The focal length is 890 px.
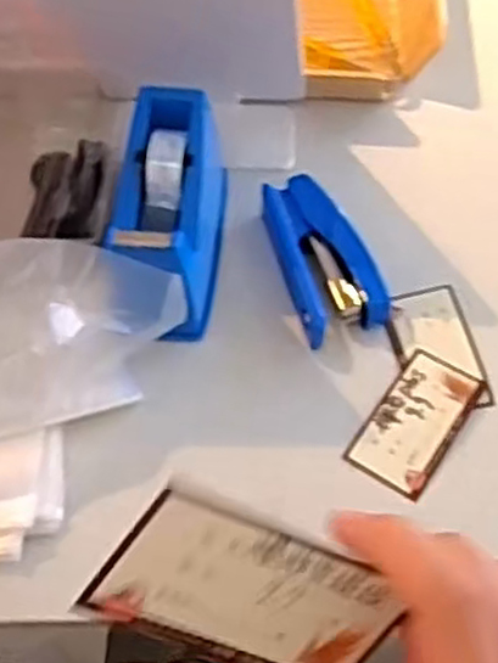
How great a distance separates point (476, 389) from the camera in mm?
522

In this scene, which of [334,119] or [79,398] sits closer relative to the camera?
[79,398]

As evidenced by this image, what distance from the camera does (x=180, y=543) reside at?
0.769 feet

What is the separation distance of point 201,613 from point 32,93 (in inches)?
19.58

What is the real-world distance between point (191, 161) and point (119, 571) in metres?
0.338

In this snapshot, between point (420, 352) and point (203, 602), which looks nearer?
point (203, 602)

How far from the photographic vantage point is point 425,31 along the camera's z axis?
0.654 metres

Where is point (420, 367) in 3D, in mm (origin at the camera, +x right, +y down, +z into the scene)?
(104, 22, 535)

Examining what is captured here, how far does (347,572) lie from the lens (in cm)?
24.8

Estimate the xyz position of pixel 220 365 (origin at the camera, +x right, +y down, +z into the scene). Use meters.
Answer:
(-0.017, 0.021, 0.544)

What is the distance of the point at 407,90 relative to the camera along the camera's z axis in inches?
26.23

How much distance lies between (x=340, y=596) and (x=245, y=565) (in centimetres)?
3.2

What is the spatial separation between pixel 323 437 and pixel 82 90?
321 mm

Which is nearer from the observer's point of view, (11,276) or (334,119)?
(11,276)

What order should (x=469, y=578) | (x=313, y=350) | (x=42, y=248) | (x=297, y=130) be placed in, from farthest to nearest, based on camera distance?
1. (x=297, y=130)
2. (x=313, y=350)
3. (x=42, y=248)
4. (x=469, y=578)

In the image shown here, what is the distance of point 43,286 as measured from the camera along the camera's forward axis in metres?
0.478

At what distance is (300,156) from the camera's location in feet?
2.092

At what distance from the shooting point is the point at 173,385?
534 mm

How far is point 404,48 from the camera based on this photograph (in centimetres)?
68.0

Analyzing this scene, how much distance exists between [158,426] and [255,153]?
0.734 feet

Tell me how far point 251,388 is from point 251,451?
42mm

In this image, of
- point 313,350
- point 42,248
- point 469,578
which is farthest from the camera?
point 313,350

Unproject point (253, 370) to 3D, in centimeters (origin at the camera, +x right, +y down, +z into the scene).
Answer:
(0.3, 2.4, 54.1)
